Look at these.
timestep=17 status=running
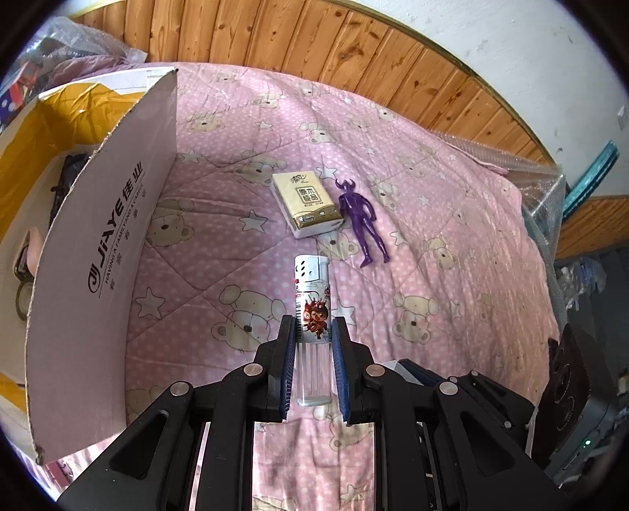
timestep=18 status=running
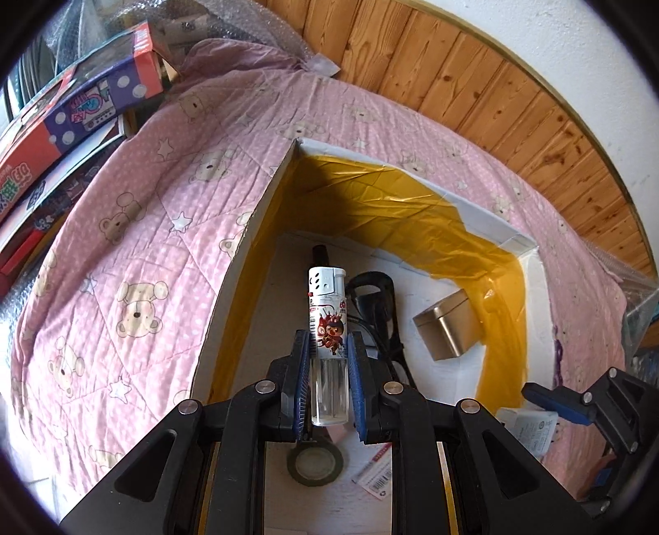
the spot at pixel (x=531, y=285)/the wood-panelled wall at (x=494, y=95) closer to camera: The spot at pixel (x=531, y=285).
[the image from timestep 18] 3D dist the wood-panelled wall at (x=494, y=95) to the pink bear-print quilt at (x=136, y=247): 61.2 cm.
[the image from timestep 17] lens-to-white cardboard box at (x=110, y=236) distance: 11.9 cm.
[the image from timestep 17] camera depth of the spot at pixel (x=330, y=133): 34.4 cm.
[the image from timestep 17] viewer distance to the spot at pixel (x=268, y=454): 14.6 cm.
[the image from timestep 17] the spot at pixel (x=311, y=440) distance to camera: 16.3 cm.
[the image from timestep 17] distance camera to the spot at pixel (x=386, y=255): 26.7 cm.
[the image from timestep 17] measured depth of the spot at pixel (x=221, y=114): 30.6 cm.
